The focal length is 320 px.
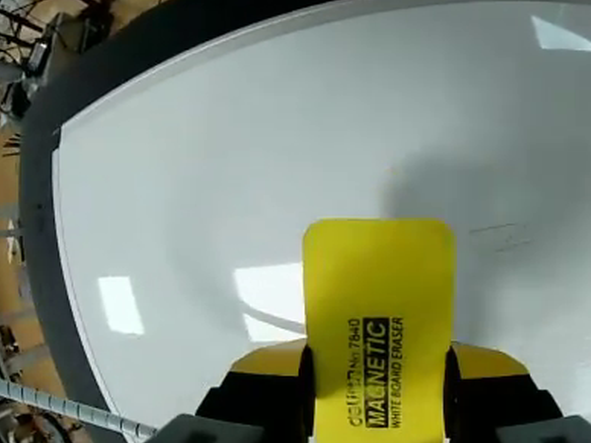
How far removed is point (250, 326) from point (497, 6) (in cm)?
25.1

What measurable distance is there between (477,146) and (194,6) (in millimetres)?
228

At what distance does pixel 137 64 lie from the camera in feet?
0.727

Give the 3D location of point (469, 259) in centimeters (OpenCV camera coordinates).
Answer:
(9.0, 2.1, 15.0)

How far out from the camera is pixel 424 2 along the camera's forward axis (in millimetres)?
147

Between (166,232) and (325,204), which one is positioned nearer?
(325,204)

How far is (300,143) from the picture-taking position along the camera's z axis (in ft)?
0.579

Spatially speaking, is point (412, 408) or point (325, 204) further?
point (325, 204)

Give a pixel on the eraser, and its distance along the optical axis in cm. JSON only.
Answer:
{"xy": [380, 308], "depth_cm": 9.1}

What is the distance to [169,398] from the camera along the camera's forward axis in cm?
23.0

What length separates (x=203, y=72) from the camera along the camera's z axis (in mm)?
198

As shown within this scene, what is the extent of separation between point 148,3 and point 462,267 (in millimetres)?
1724

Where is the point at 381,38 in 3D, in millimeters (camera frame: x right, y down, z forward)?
(44, -105, 158)

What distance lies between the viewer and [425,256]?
0.290 ft

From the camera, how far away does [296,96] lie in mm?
176

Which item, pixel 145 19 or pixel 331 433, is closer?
pixel 331 433

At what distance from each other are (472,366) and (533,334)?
0.356ft

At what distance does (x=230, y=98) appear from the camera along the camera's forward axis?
0.625ft
